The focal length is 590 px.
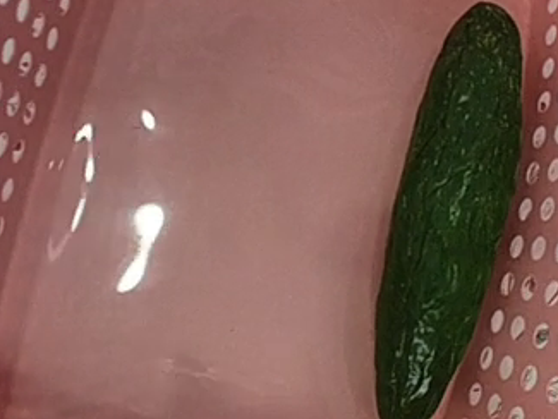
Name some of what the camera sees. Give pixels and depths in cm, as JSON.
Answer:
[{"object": "cucumber", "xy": [448, 213], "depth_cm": 20.0}, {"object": "basket", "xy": [6, 103], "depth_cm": 17.7}]

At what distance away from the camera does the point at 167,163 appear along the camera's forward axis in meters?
0.225

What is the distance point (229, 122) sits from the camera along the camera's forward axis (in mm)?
228

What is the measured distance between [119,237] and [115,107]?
5.2 centimetres

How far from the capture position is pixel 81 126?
222mm

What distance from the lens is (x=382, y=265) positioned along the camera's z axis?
233 millimetres

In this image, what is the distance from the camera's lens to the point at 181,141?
0.741 feet

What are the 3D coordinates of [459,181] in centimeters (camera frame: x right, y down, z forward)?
(6.3, -0.9, 19.9)

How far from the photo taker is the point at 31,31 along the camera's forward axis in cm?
18.2

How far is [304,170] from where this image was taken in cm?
23.1

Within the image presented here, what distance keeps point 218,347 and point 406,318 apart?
0.073 metres

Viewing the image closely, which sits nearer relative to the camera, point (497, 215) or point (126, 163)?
point (497, 215)

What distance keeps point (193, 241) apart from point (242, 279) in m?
0.024

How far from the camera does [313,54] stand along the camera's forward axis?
0.232m

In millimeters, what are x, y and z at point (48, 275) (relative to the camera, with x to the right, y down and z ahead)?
(-90, 27, 218)
